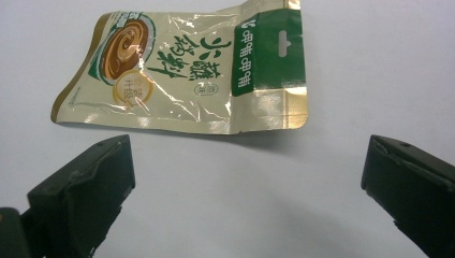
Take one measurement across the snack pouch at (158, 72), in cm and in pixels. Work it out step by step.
Actual size ≈ 17.6 cm
Edge pixels: (72, 79), (303, 62)
Size in the image = √((303 - 72)² + (79 - 62)²) = 232 px
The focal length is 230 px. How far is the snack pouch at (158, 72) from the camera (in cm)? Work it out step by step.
Depth = focal length · actual size / size in the image = 230 · 17.6 / 232 = 17.4 cm
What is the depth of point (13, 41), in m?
0.22
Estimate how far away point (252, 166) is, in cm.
15.4
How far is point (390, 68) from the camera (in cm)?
18.6
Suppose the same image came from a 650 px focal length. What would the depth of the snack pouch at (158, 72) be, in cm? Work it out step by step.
Depth = focal length · actual size / size in the image = 650 · 17.6 / 232 = 49.3 cm
